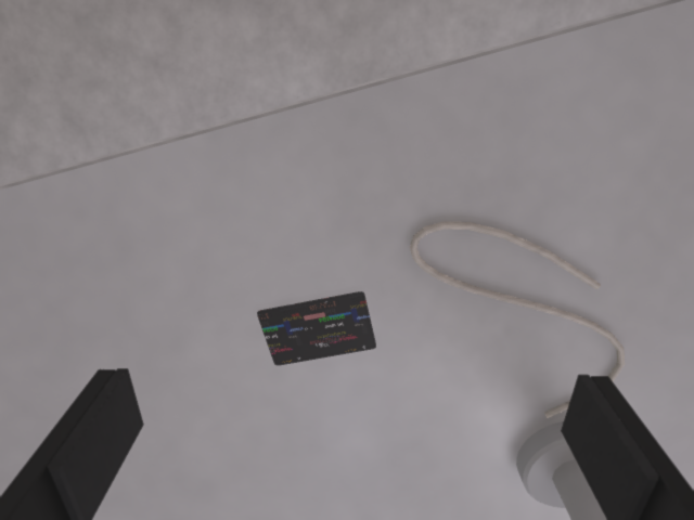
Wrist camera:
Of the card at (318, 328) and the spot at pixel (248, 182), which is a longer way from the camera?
I think the card at (318, 328).
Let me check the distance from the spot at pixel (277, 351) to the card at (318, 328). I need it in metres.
Best guess: 0.041 m.
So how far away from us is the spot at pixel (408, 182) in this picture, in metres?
I'd estimate 0.303 m.
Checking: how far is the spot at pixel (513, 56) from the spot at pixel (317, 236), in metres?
Close to 0.170 m.
